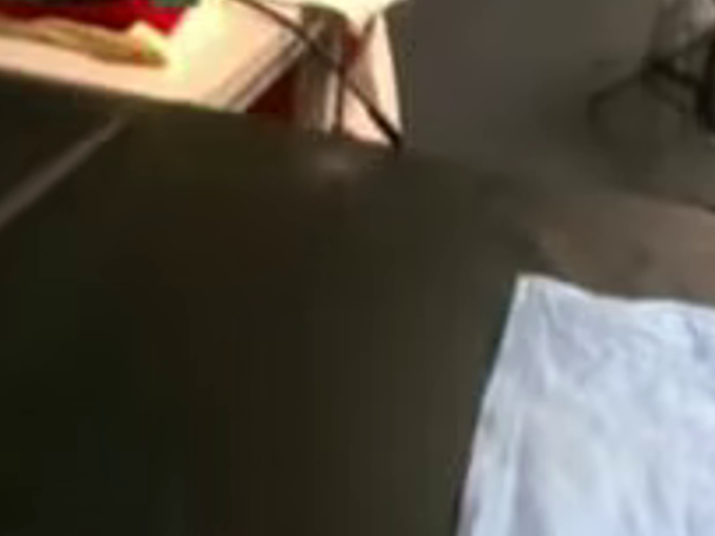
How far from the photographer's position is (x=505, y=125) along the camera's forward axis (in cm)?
319.6

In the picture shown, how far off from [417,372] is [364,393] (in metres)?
0.029

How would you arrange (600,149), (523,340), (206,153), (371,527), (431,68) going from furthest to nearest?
(431,68)
(600,149)
(206,153)
(523,340)
(371,527)

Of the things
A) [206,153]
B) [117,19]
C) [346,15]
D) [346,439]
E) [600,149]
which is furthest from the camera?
[600,149]

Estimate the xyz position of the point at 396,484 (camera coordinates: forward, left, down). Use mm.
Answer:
(420, -15, 79)

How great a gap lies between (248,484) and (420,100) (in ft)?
9.599

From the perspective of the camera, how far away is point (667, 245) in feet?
2.057

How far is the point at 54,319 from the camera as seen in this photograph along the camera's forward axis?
1.627 feet

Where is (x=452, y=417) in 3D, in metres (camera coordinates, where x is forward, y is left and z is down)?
(0.460, -0.039, 0.060)

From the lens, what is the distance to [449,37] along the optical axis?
385.5 cm

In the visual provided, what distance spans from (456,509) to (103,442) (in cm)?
12.7

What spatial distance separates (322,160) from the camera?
2.212 feet

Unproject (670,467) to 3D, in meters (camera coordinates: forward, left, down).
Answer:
(0.440, -0.123, 0.078)

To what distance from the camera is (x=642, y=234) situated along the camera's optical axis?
63.7 cm

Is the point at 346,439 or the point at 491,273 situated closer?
the point at 346,439

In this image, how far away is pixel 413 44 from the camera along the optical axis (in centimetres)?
375.5

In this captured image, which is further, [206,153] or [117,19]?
[117,19]

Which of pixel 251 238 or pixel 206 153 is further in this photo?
pixel 206 153

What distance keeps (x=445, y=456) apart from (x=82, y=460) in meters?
0.129

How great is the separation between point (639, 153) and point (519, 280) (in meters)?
2.668

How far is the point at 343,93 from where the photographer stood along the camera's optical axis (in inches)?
50.78

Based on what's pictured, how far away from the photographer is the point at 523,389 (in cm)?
47.9

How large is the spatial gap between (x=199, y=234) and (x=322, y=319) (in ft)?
0.304
